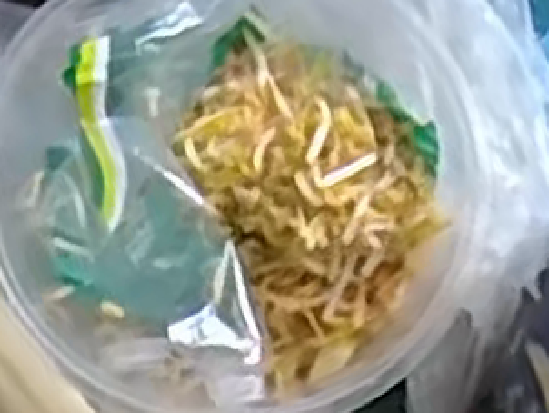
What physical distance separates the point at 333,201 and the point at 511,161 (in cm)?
7.4

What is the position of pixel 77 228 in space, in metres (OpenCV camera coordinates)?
(-0.069, 0.008, 0.480)

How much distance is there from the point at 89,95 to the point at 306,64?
0.297ft

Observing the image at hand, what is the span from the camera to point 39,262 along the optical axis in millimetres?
472

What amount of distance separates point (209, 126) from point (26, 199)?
6.8 cm

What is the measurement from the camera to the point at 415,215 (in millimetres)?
468

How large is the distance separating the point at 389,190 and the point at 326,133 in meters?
0.03

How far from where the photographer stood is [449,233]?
458 millimetres

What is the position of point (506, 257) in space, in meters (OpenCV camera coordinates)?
(0.079, 0.017, 0.471)

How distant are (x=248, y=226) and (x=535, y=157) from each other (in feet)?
0.35

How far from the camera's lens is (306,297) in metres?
0.48

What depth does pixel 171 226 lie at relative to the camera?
46.2cm

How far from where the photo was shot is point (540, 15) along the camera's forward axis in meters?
0.54

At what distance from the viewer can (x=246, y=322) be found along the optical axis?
0.45m

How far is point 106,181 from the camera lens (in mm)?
456

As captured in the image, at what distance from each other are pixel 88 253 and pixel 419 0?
0.16m

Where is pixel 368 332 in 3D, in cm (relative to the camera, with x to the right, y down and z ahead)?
(3.2, 4.3, 48.0)

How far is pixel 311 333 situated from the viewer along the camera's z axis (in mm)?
484
